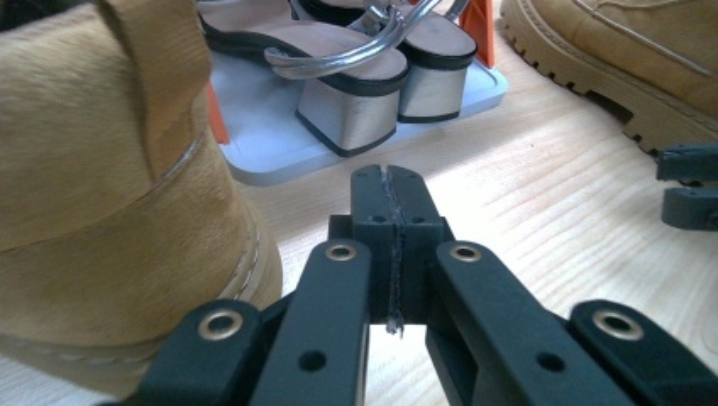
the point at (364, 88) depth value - 19 cm.
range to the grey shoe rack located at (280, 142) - 23 cm.
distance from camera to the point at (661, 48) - 27 cm.
